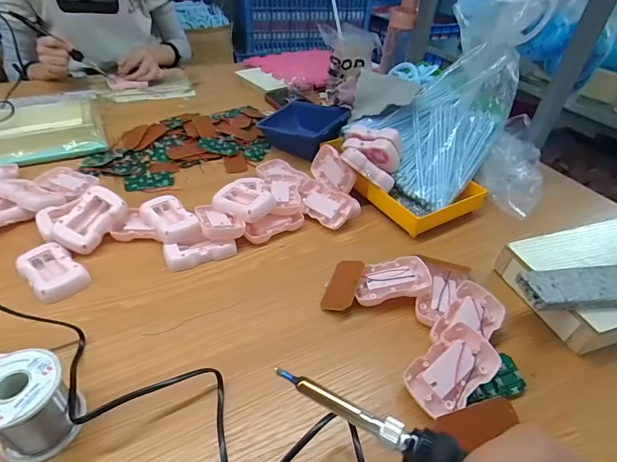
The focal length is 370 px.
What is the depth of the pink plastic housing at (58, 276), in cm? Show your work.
Opposite edges: (34, 248), (71, 295)
Physical size ≈ 7.0 cm
Apparent size = √((71 − 34)² + (295 − 248)²) = 60 px
Depth = focal length × physical size / apparent size = 370 × 7.0 / 60 = 43.2 cm
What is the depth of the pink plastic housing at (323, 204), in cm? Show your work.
Opposite edges: (299, 192), (350, 216)
Physical size ≈ 8.3 cm
Apparent size = √((350 − 299)² + (216 − 192)²) = 56 px
Depth = focal length × physical size / apparent size = 370 × 8.3 / 56 = 54.8 cm
